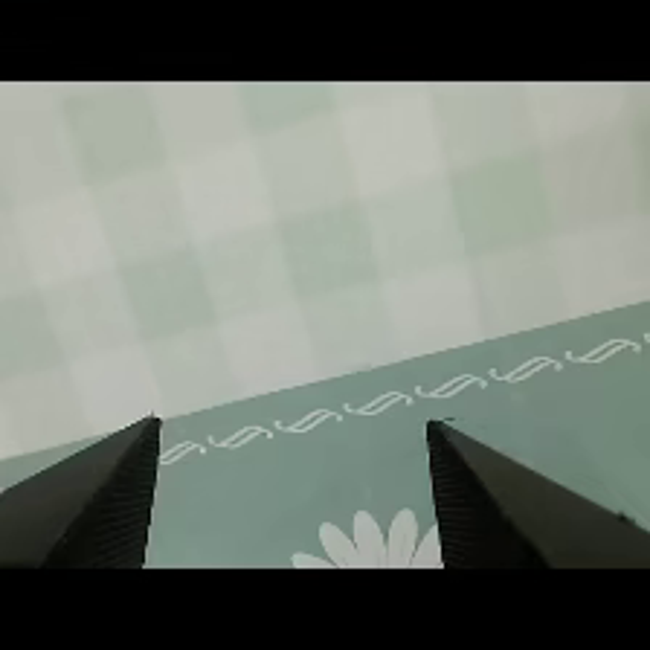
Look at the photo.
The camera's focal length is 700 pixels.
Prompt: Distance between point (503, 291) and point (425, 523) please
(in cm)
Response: roughly 12.0 cm

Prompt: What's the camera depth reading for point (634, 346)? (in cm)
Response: 31.5 cm, roughly.

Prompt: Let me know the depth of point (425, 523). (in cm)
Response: Somewhere near 34.3 cm.

